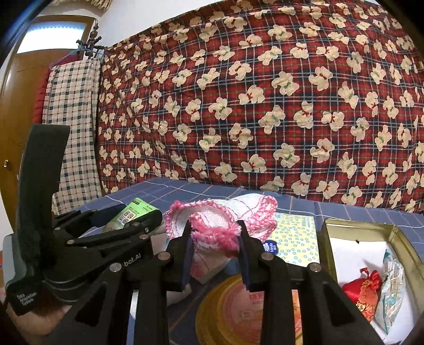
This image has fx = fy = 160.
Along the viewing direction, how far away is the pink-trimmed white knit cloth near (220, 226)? Around 11.2 cm
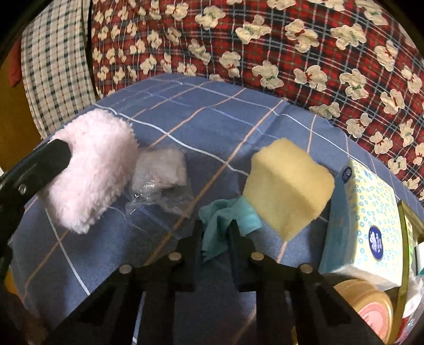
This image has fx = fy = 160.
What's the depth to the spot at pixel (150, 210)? Around 13.3 cm
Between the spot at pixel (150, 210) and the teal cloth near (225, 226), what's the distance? Around 6.7 cm
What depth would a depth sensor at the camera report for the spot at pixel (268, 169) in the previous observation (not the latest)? Around 46.1 cm
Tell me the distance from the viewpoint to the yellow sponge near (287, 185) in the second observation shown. Around 10.3 cm
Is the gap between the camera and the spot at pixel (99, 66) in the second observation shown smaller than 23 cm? No
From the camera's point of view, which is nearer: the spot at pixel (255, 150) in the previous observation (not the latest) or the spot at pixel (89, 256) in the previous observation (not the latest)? The spot at pixel (89, 256) in the previous observation (not the latest)
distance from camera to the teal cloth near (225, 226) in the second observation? Around 11.6 cm
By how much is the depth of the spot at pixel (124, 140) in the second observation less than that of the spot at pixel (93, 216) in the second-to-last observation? 6.6 cm
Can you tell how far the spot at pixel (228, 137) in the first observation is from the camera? Around 47.6 cm
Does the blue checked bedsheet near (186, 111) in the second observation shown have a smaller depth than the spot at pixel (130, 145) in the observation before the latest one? Yes
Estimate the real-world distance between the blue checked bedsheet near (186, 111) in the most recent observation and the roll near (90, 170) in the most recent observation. Around 20.6 cm
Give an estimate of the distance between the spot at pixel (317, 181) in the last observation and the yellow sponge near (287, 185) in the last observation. Around 2.4 cm
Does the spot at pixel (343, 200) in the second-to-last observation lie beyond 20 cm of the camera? Yes
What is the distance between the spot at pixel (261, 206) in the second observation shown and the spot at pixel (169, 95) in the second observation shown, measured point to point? Around 28.6 cm
